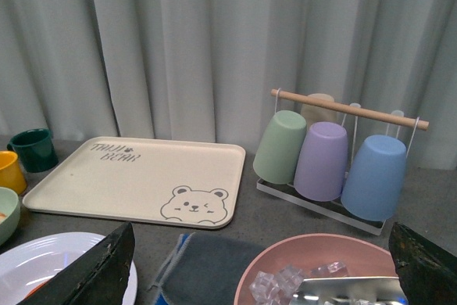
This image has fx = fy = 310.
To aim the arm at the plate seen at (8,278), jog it twenty-nine centimetres left and twenty-six centimetres down.
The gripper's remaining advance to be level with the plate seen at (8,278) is nineteen centimetres.
